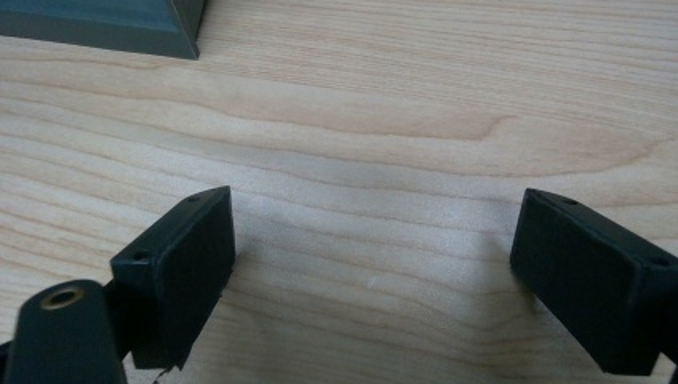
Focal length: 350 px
What's the depth of the basket seen at (120,28) in this frame (centimeters)? -> Close to 13.2 centimetres.
What's the distance between the spot at (325,112) and the basket seen at (120,28) (centimeters)? -> Close to 8.5 centimetres.
How far into the scene is the spot at (325,112), counting from the camera (centimeters)? -> The spot at (325,112) sits about 12.7 centimetres away.
From the camera's point of view, how much farther is the spot at (598,108) than the spot at (619,293) (centimeters)? -> 6.7 centimetres farther.
